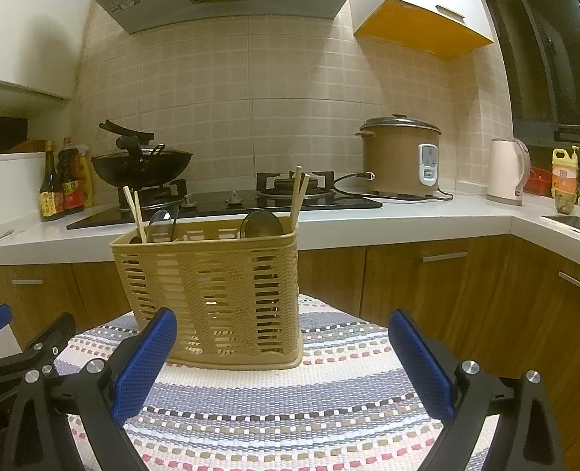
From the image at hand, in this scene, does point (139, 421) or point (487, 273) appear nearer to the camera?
point (139, 421)

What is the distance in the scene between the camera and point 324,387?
0.22 m

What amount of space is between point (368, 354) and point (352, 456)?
12.6 cm

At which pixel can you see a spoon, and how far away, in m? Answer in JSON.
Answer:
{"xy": [262, 224], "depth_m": 0.213}

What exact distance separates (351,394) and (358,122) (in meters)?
1.01

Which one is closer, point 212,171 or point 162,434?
point 162,434

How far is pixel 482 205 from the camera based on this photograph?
2.054ft

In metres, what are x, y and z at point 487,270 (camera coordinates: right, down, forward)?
(0.536, 0.092, 0.559)

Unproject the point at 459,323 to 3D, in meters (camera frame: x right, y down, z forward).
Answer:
(0.480, 0.243, 0.596)

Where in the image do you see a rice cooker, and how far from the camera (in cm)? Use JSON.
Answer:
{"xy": [403, 156], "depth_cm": 68.6}

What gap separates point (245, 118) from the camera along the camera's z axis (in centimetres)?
91.9

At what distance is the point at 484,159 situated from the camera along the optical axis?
894 mm

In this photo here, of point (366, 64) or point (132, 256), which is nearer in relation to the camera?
point (132, 256)

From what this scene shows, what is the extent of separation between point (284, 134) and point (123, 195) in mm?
616

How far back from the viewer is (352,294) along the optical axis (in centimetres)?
50.2

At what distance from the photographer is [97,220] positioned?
1.571ft

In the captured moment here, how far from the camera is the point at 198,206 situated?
0.56 metres

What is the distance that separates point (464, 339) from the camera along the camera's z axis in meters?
0.62

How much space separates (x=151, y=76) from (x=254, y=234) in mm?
1018

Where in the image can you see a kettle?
[507,171]
